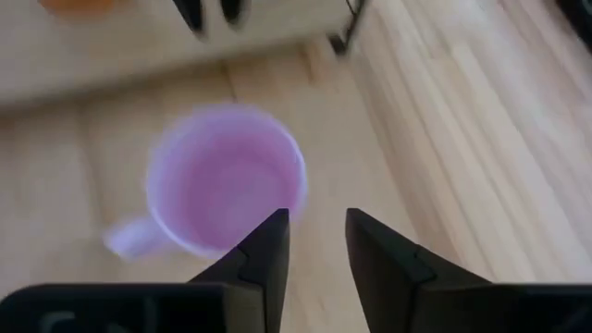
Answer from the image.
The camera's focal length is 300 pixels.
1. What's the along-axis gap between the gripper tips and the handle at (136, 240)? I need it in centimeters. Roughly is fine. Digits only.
4
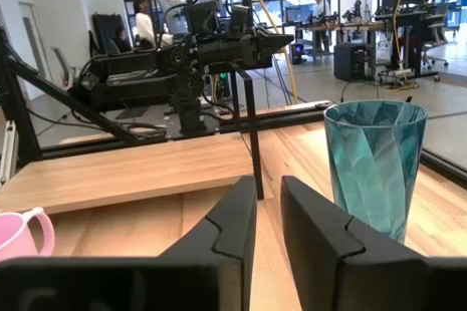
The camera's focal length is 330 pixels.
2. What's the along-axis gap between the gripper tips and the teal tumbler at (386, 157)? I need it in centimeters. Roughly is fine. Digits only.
12
